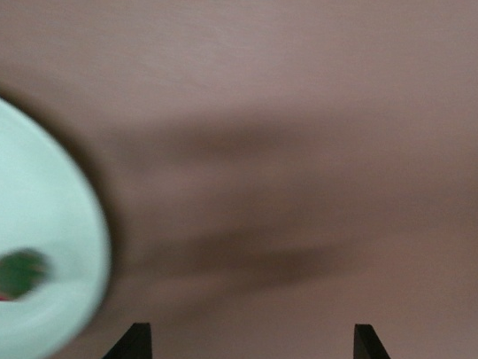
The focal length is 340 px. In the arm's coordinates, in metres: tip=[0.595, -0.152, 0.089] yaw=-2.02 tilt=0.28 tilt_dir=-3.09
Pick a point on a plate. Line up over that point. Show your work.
Plate: at (45, 208)
Spot straight below the gripper: (243, 243)
Error right in the picture ≈ -0.126 m
Error up in the picture ≈ 0.039 m
Picture right, in the arm's axes = (cos(yaw), sin(yaw)) = (cos(-2.02), sin(-2.02)) = (-0.434, -0.901)
Picture up, in the arm's axes = (-sin(yaw), cos(yaw)) = (0.901, -0.434)
Move = error right * picture right + error up * picture up = -0.126 * (-0.434, -0.901) + 0.039 * (0.901, -0.434) = (0.090, 0.097) m
New position = tip + move = (0.595, -0.152) + (0.090, 0.097) = (0.685, -0.055) m
Distance to move = sqrt(0.090^2 + 0.097^2) = 0.132 m
Already lined up (within 0.02 m)? 0.132 >= 0.02, so no
